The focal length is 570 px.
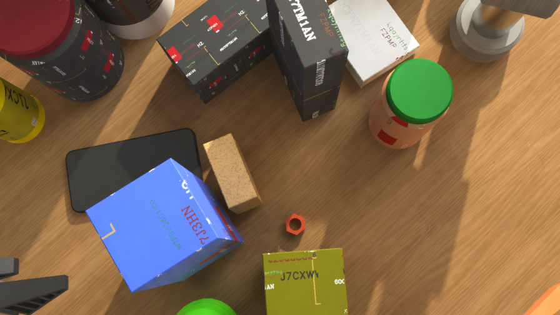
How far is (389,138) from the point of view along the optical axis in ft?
1.831

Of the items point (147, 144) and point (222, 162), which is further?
point (147, 144)

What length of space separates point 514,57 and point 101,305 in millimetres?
510

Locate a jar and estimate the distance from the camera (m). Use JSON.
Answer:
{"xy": [410, 103], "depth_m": 0.480}

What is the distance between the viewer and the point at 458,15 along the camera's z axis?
58.8 centimetres

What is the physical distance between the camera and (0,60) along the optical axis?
0.632 meters

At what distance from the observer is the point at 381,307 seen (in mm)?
574

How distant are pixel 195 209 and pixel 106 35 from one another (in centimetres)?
25.1

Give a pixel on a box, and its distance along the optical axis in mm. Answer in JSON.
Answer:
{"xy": [372, 37], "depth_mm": 596}

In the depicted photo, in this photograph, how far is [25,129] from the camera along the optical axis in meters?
0.590

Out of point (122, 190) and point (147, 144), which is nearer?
point (122, 190)

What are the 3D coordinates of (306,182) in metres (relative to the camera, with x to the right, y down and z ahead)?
(0.028, 0.026, 0.598)

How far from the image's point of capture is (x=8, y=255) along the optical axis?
1.957ft

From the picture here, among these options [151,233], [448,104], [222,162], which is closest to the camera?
[151,233]

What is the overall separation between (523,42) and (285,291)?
0.392 meters

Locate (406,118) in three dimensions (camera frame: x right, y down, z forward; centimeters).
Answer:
(10.7, -3.3, 48.1)

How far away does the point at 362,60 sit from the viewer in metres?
0.593

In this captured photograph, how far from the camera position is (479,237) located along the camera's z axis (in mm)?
582

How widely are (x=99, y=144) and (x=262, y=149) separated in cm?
17.6
